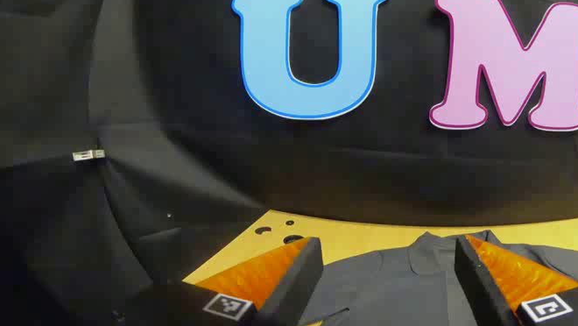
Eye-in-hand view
Please tell me the depth of the point at (519, 221) as seen from the camera. I need it in inches.
Approximately 19.7 inches.
What's the distance to the yellow table near (355, 237) from the camera position (inches)?
Approximately 26.2 inches.
Not the pixel distance, the real one: how far is the black cloth wall near (399, 163) from the point at (298, 279) (inches)?
Approximately 19.0 inches.
